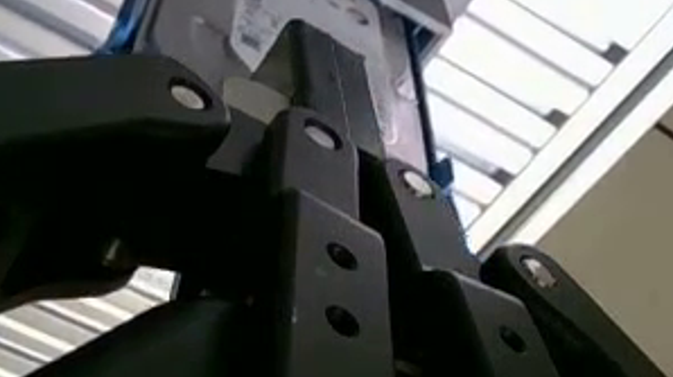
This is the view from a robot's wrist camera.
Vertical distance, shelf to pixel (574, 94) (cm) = 0.0
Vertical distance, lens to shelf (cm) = 35.1
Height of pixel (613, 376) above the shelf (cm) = 28.0
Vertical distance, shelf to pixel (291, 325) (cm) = 29.5
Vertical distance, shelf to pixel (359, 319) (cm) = 29.1
